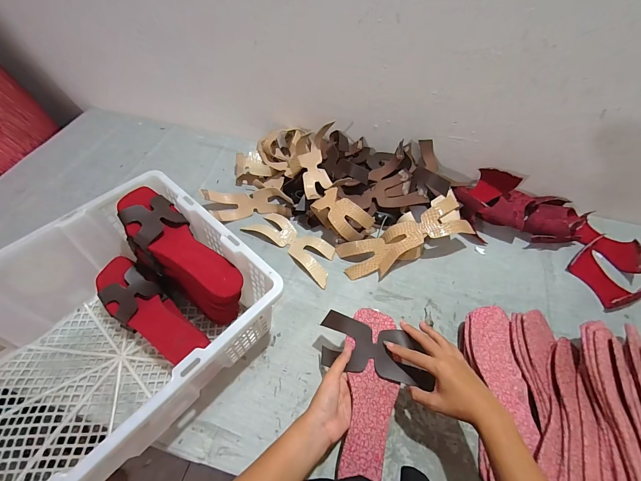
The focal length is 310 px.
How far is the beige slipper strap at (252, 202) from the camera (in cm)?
69.7
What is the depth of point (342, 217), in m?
0.604
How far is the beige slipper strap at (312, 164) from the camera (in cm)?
68.1
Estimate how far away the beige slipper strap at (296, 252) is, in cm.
66.2
